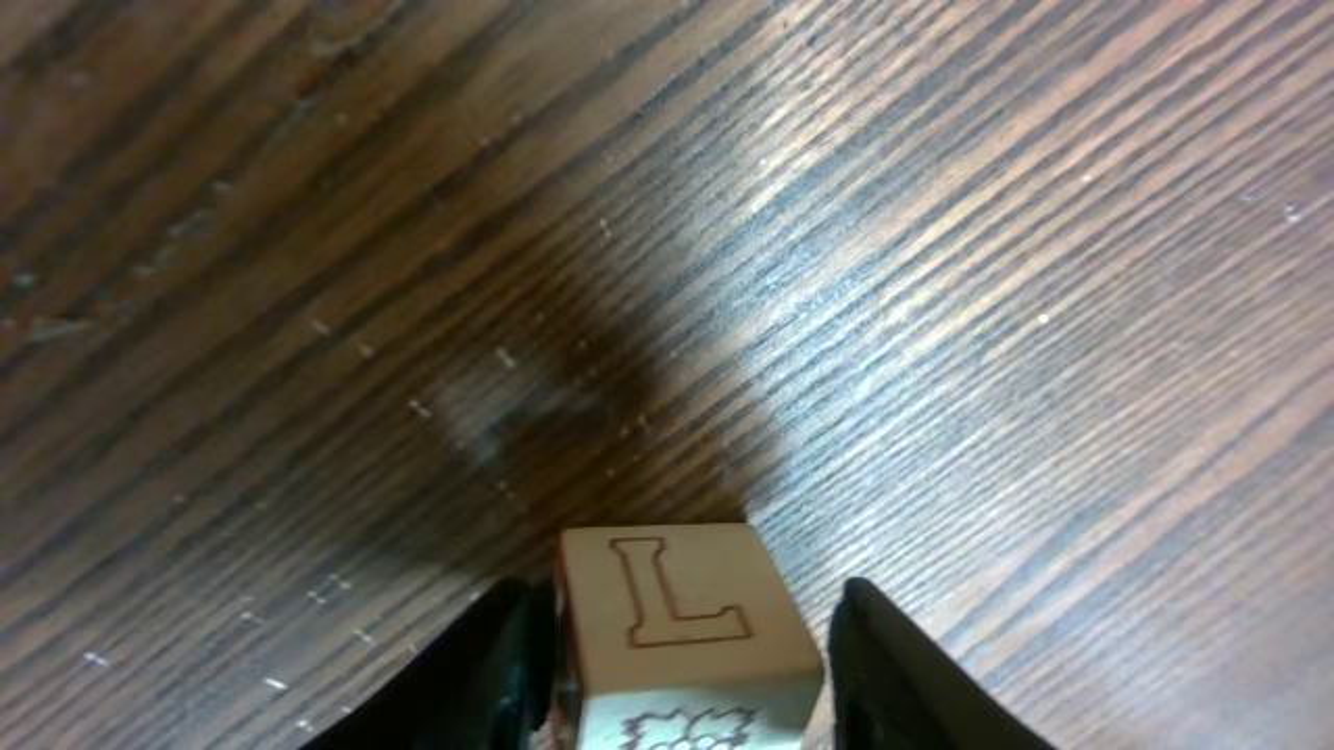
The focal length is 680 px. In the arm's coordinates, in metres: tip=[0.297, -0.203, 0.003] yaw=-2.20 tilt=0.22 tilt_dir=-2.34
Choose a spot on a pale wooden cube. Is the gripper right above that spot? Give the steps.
Pale wooden cube: pixel (693, 659)
Where the gripper would land: (662, 617)
Error right in the image ≈ 0.001 m
Error up in the image ≈ 0.007 m (measured parallel to the ground, though from here the point appears below the landing spot)
Image right, in the arm's axes = (cos(yaw), sin(yaw)) = (cos(-2.20), sin(-2.20)) = (-0.589, -0.808)
Image up, in the arm's axes = (-sin(yaw), cos(yaw)) = (0.808, -0.589)
Move = error right · image right + error up · image up = 0.001 · (-0.589, -0.808) + 0.007 · (0.808, -0.589) = (0.005, -0.005) m
New position = tip + move = (0.297, -0.203) + (0.005, -0.005) = (0.302, -0.208) m
Distance to move = √(0.005² + (-0.005)²) = 0.007 m
Lined up (within 0.02 m)? 0.007 < 0.02, so yes
